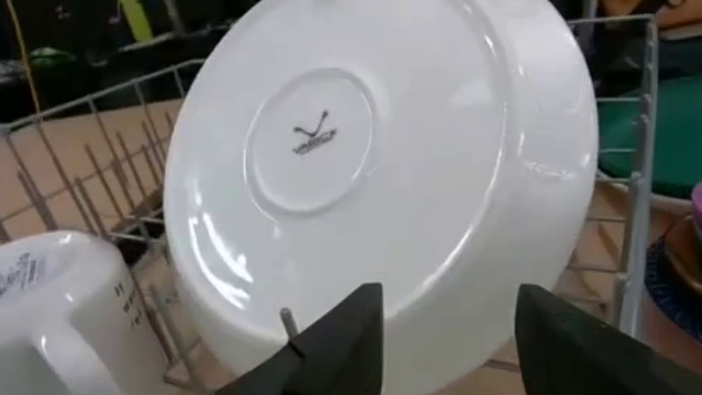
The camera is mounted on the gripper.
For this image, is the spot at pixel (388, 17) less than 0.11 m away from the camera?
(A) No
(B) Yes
A
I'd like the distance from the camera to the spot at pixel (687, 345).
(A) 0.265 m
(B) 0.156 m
A
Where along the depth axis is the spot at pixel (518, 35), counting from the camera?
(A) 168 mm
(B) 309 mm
A
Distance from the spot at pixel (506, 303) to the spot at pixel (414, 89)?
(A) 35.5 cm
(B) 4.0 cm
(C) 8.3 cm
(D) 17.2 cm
C
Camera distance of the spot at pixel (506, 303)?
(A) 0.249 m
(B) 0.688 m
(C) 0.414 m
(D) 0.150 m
D
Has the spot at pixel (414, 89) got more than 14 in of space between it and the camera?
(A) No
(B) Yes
A
